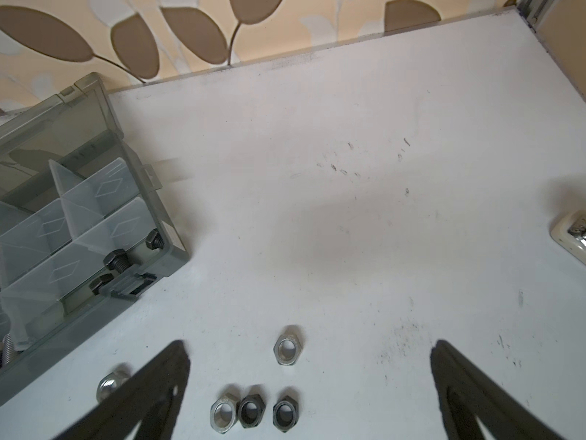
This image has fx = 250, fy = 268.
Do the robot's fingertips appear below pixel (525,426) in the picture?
No
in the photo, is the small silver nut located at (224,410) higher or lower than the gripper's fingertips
Lower
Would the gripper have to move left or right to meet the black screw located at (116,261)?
Left
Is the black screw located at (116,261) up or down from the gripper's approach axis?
Down
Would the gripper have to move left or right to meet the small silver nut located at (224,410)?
Left
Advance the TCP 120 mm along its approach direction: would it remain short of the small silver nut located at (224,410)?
No
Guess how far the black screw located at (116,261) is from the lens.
285 mm
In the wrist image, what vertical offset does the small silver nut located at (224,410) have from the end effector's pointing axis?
Down by 164 mm
